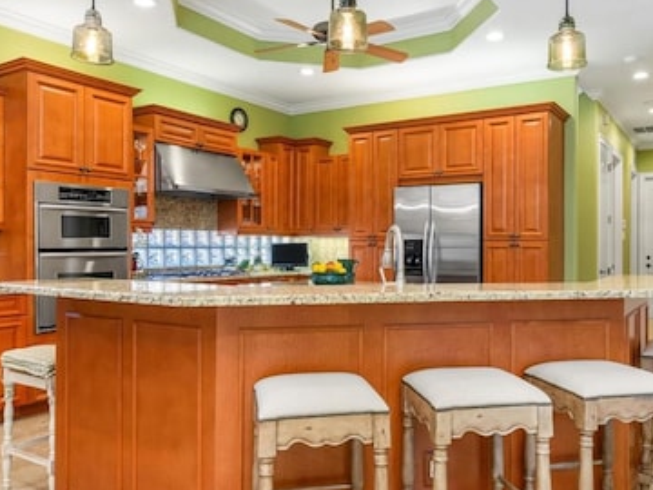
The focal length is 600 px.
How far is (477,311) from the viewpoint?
2.42m

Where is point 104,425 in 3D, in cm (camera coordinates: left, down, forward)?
(93, 76, 261)

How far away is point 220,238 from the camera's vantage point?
22.4ft

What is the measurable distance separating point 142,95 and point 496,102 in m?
3.53

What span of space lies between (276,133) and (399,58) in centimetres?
336

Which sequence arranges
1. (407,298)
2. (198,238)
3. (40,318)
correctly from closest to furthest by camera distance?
(407,298), (40,318), (198,238)

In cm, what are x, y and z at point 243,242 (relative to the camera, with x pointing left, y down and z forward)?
(95, -3, 708)

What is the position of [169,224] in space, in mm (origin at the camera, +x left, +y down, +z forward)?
(1577, -214, 6220)

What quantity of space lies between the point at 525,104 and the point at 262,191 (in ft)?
9.93

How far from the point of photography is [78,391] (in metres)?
2.71

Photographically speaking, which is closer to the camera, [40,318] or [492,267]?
[40,318]

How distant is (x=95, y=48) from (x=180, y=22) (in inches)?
103

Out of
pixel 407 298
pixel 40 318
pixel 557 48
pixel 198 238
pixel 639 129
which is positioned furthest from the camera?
pixel 639 129

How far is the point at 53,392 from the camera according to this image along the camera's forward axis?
2.89 m

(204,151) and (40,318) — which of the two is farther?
(204,151)

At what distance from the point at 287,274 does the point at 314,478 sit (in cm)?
447

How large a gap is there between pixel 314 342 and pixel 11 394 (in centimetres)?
180

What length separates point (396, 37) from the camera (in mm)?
5765

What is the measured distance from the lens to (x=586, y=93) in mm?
6416

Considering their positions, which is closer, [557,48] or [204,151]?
[557,48]

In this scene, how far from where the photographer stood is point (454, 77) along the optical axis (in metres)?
6.21

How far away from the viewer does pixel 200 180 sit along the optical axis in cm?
585

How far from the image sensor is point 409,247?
5826 mm
